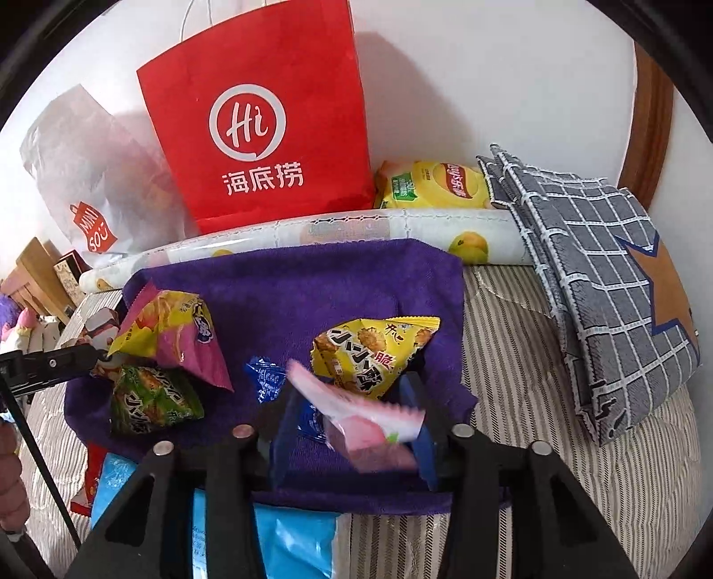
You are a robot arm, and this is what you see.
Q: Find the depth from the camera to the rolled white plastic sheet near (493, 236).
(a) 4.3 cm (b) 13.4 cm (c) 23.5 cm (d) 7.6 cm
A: (c)
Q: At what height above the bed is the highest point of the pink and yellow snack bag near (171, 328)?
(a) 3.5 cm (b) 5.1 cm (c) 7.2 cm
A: (c)
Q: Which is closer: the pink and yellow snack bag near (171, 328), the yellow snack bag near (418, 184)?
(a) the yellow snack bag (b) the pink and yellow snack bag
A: (b)
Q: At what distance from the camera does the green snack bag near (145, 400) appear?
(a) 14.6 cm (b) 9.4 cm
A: (a)
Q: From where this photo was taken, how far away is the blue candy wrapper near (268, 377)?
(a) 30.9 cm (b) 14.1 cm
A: (b)
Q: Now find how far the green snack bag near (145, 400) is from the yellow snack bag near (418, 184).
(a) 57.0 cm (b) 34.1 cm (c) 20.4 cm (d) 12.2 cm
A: (b)
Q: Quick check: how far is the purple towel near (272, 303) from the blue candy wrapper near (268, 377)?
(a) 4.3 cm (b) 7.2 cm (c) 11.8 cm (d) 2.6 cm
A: (c)
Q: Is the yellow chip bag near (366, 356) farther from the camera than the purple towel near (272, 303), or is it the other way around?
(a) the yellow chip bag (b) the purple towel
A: (b)
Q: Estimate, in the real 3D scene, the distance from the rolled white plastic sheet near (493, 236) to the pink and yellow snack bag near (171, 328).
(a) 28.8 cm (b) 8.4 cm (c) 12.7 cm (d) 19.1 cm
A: (a)
